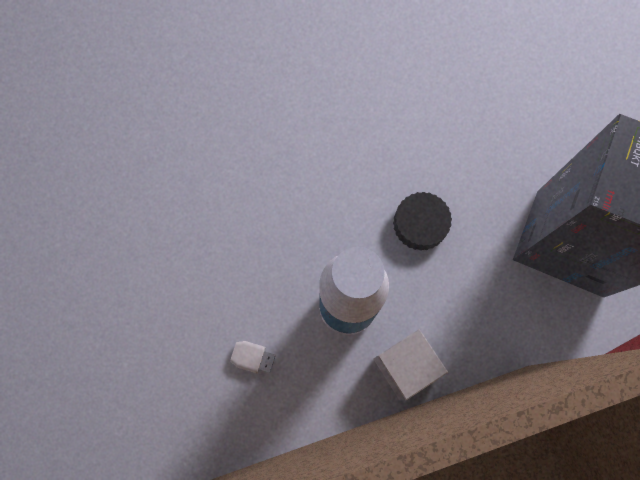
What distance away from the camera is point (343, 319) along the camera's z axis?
36.1 cm

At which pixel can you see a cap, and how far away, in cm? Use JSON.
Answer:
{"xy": [422, 221], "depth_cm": 45.3}

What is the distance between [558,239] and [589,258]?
2.9 cm

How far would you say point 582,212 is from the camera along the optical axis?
1.113 feet

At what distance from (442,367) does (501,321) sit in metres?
0.076

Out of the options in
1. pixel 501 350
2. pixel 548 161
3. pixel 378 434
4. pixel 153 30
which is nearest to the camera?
pixel 378 434

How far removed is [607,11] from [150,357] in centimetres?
50.3

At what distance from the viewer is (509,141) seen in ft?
1.602

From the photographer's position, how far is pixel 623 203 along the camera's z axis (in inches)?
12.94

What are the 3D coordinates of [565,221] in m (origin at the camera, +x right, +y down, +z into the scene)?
(0.156, -0.012, 0.361)

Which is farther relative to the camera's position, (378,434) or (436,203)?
(436,203)

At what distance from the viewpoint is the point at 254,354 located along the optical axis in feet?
1.417

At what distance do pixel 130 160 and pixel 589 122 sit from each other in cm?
39.6

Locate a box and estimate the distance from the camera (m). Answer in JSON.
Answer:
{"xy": [590, 215], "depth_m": 0.339}

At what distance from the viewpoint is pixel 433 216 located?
45.4 cm

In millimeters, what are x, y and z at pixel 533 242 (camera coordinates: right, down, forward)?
(157, 2, 418)

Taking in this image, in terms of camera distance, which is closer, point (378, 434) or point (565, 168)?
point (378, 434)

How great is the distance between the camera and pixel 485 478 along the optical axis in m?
0.413

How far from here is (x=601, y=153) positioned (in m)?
0.347
